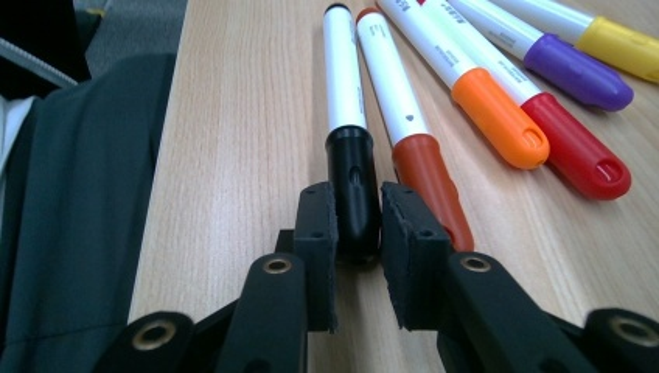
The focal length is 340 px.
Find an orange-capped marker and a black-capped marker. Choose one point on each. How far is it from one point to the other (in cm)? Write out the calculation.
Orange-capped marker: pixel (420, 165), depth ≈ 10.1 cm
Black-capped marker: pixel (348, 143), depth ≈ 10.3 cm
Offset in the image plane ≈ 2.2 cm
Depth offset = 10.3 − 10.1 = 0.2 cm
Total distance = √(offset in the image plane² + depth offset²) = √(2.2² + 0.2²) = 2.2 cm
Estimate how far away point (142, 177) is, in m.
0.202
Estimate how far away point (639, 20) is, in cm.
20.3
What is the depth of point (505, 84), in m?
0.146
